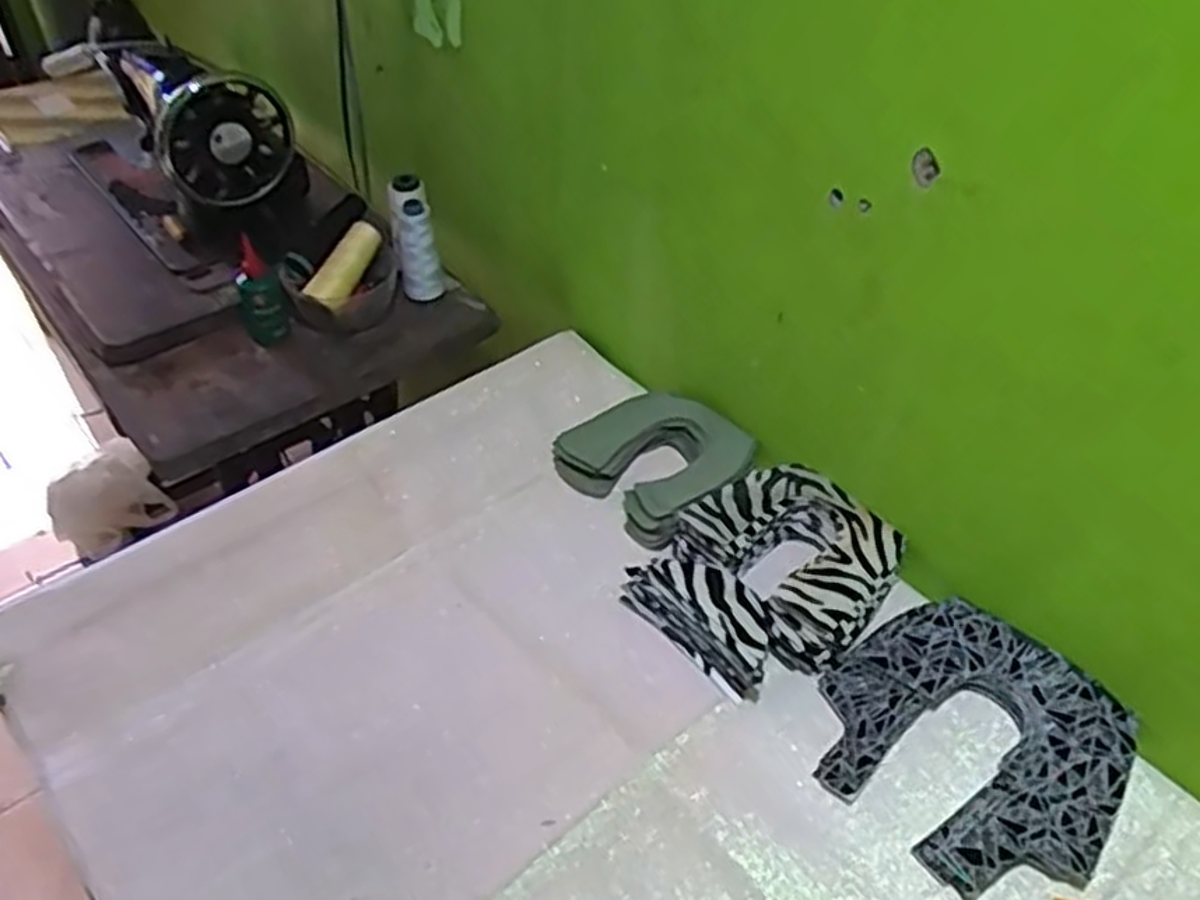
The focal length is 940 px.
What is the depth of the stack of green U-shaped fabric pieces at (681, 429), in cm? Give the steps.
Edges: (628, 533), (743, 429)
Actual size: about 14.2 cm
Apparent size = sqrt((743 - 628)^2 + (533 - 429)^2) = 155 px
Distance from the camera = focal length * actual size / apparent size = 940 * 14.2 / 155 = 86.1 cm
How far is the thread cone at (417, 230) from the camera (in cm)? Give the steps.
Edges: (402, 174), (428, 302)
Actual size: about 14.3 cm
Apparent size = sqrt((428 - 402)^2 + (302 - 174)^2) = 131 px
Distance from the camera = focal length * actual size / apparent size = 940 * 14.3 / 131 = 102.6 cm
